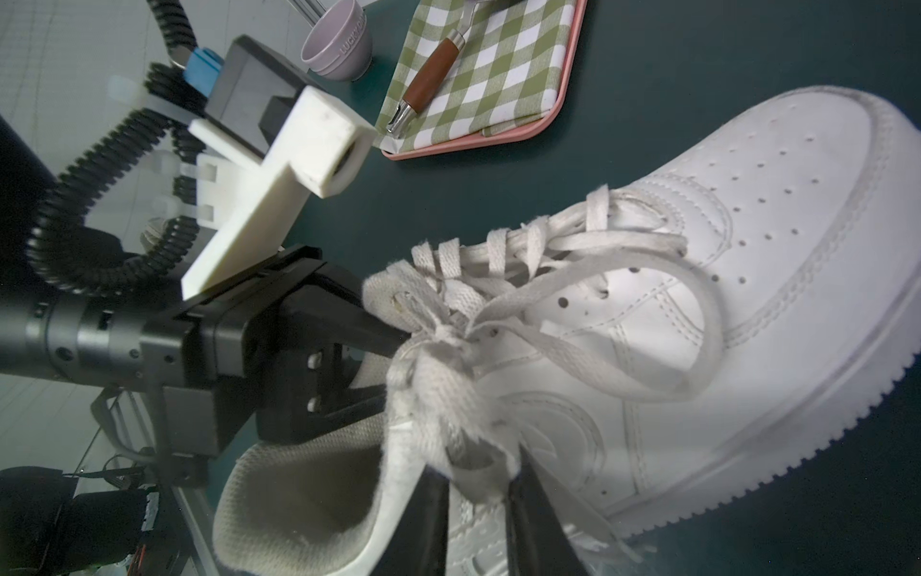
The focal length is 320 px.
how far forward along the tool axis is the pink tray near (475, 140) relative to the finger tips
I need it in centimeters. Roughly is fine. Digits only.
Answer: 26
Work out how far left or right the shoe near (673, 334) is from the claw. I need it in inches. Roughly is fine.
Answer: right by 3
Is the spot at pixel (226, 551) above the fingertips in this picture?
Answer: no
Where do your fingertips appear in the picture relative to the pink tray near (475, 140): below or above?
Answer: below
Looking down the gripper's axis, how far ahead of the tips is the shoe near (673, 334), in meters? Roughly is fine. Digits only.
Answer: 0.04
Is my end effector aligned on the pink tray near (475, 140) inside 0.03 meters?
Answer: no
